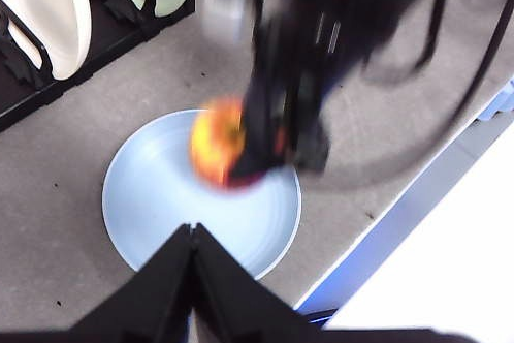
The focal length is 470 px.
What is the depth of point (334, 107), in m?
0.55
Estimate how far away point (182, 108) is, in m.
0.55
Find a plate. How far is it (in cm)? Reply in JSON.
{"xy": [155, 194], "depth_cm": 48.9}
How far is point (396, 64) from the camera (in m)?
0.58
